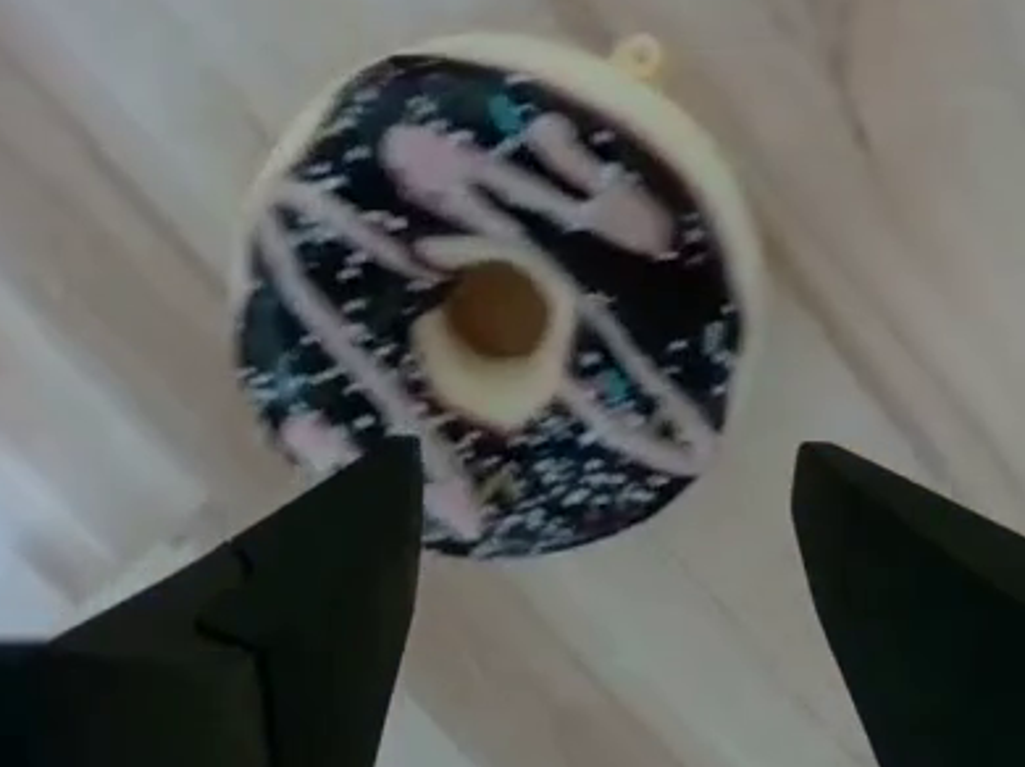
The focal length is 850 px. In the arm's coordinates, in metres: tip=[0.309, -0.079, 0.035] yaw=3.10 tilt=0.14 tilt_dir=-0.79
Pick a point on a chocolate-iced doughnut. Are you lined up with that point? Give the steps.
Chocolate-iced doughnut: pixel (484, 332)
Spot straight below the gripper: (615, 424)
Gap right in the picture: about -0.021 m
Gap up in the picture: about 0.012 m
Picture right, in the arm's axes = (cos(yaw), sin(yaw)) = (cos(3.10), sin(3.10)) = (-0.999, 0.042)
Picture up, in the arm's axes = (-sin(yaw), cos(yaw)) = (-0.042, -0.999)
Move = gap right * picture right + gap up * picture up = -0.021 * (-0.999, 0.042) + 0.012 * (-0.042, -0.999) = (0.020, -0.013) m
Goal = tip + move = (0.309, -0.079) + (0.020, -0.013) = (0.329, -0.092) m
Length of the move = sqrt(0.020^2 + (-0.013)^2) = 0.024 m
Lined up (within 0.02 m)? 0.024 >= 0.02, so no
